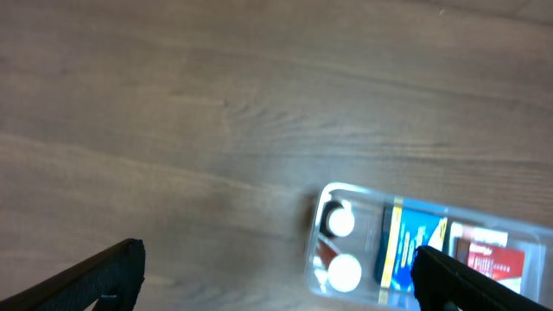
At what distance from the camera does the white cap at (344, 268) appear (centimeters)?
28.9 cm.

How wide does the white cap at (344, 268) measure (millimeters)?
34 mm.

